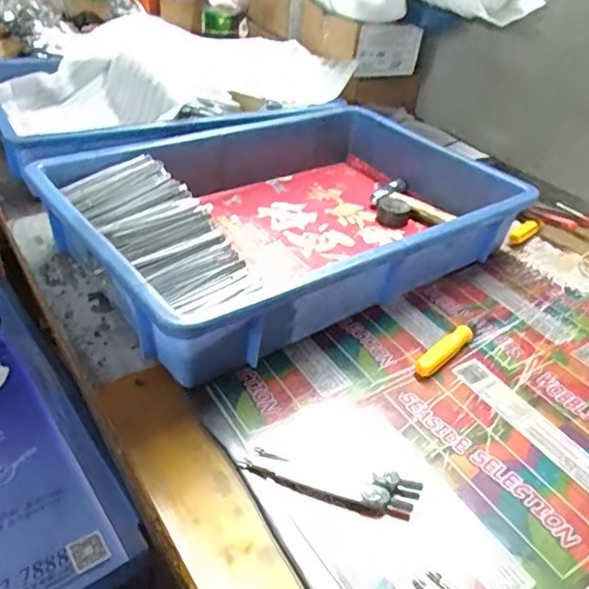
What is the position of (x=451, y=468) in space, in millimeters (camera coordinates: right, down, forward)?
(109, 120, 392)

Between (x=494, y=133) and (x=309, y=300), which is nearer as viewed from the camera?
(x=309, y=300)

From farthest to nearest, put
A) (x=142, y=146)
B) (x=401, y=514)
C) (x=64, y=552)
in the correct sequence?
(x=142, y=146), (x=64, y=552), (x=401, y=514)

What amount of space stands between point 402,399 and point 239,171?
0.352 meters

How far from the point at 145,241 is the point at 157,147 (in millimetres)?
144

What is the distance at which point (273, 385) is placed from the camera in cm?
43.8

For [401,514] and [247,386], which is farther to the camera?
[247,386]

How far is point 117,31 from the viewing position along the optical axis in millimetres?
820

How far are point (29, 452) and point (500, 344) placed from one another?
459 millimetres

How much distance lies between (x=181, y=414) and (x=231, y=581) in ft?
0.401

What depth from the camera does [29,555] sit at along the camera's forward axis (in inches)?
18.68

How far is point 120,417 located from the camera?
0.404 m

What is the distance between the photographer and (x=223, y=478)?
364mm

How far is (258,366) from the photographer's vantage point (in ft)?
1.466

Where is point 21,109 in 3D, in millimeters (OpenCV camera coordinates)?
(-371, -252, 768)

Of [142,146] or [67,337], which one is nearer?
[67,337]

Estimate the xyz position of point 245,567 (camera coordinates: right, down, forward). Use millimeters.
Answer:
(-28, 155, 320)

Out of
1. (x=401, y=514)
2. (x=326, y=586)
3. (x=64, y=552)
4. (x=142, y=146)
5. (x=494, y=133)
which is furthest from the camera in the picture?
(x=494, y=133)

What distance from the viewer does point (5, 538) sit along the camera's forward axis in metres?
0.486

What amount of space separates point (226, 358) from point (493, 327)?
0.844 feet

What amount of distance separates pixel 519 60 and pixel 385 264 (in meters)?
0.453

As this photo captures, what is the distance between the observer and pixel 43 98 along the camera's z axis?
77.6cm

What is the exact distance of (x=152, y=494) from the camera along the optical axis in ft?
1.155
